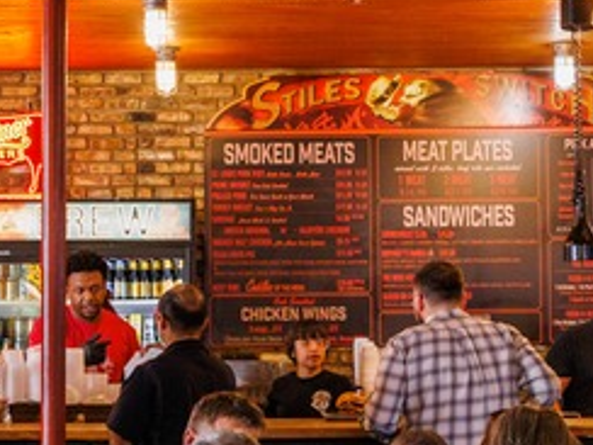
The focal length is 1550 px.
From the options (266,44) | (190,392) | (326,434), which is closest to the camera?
(190,392)

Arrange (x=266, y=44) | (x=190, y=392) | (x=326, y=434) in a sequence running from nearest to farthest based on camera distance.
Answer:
(x=190, y=392) < (x=326, y=434) < (x=266, y=44)

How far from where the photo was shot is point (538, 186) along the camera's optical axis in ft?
31.7

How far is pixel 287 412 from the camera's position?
25.7 ft

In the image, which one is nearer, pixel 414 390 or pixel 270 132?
pixel 414 390

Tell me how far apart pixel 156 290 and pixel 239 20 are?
210 centimetres

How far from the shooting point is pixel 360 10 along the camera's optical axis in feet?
26.1

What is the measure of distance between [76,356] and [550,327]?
3.42m

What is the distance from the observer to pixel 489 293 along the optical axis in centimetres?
965

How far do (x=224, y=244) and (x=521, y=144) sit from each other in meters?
1.95

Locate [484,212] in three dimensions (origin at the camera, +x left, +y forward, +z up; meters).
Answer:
(-1.17, 9.65, 0.06)

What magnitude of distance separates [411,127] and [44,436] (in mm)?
4839

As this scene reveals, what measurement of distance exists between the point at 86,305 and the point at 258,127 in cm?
246

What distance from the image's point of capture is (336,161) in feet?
31.7

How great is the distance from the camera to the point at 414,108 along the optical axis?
970 cm

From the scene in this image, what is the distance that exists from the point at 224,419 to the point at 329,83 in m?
5.88

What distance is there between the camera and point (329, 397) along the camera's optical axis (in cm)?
775

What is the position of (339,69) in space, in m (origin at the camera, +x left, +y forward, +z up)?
(-0.26, 9.72, 0.96)

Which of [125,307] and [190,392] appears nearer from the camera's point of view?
[190,392]

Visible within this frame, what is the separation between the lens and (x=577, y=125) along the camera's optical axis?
877cm

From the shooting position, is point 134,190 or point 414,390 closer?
point 414,390

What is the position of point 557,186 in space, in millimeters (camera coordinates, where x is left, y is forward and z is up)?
(-1624, 9671, 225)

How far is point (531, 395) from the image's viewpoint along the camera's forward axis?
588cm
